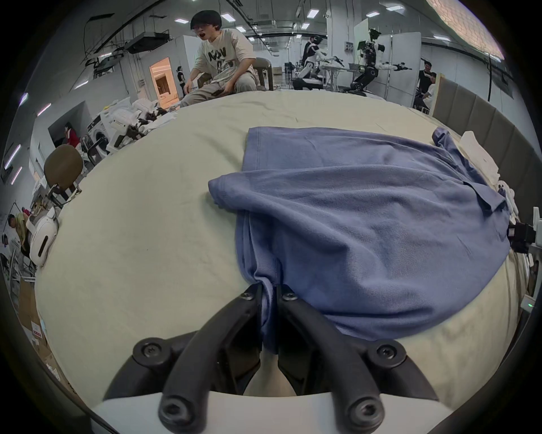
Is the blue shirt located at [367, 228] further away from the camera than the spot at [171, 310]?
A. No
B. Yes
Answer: B
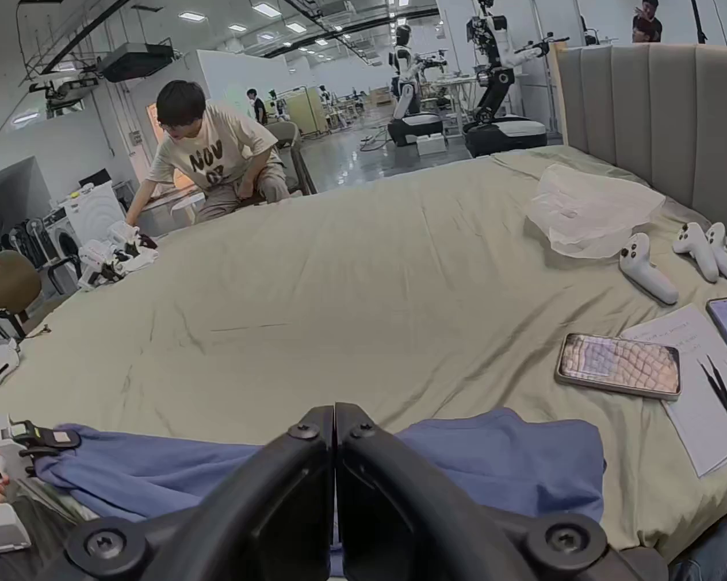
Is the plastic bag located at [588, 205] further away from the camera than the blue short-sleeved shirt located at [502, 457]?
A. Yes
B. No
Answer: A
